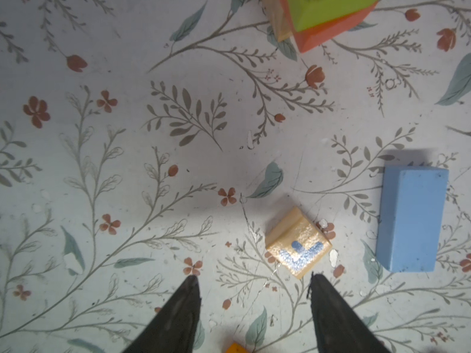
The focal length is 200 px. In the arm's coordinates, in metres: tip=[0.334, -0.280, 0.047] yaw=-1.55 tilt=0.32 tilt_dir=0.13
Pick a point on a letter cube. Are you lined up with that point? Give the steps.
Letter cube: at (298, 242)
Going straight down, the gripper lands at: (259, 240)
Error right in the picture ≈ 0.024 m
Error up in the picture ≈ 0.005 m
Picture right, in the arm's axes = (cos(yaw), sin(yaw)) = (cos(-1.55), sin(-1.55)) = (0.021, -1.000)
Picture up, in the arm's axes = (-sin(yaw), cos(yaw)) = (1.000, 0.021)
Move = error right · picture right + error up · picture up = 0.024 · (0.021, -1.000) + 0.005 · (1.000, 0.021) = (0.006, -0.024) m
Target = tip + move = (0.334, -0.280) + (0.006, -0.024) = (0.340, -0.304) m
Distance to move = √(0.006² + (-0.024)²) = 0.025 m
Lined up (within 0.02 m)? 0.025 ≥ 0.02, so no
